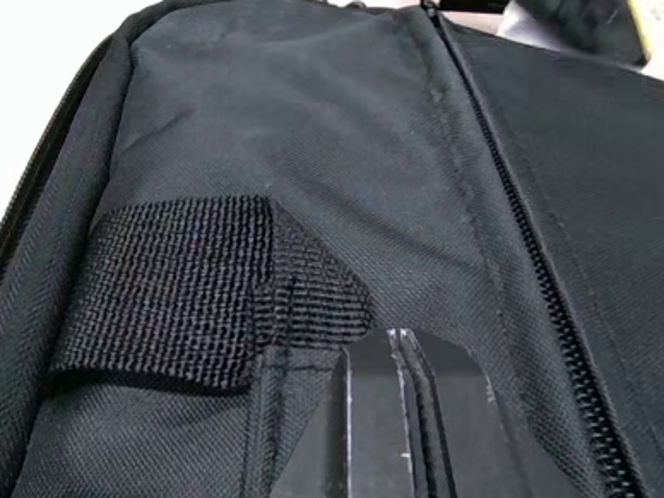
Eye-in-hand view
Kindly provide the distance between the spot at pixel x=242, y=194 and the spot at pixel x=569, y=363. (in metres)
0.072 m.
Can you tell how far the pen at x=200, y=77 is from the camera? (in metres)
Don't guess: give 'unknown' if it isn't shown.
unknown
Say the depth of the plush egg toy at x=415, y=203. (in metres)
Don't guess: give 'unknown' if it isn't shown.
unknown
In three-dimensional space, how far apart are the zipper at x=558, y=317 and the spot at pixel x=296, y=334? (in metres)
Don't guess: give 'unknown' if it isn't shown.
0.045 m.
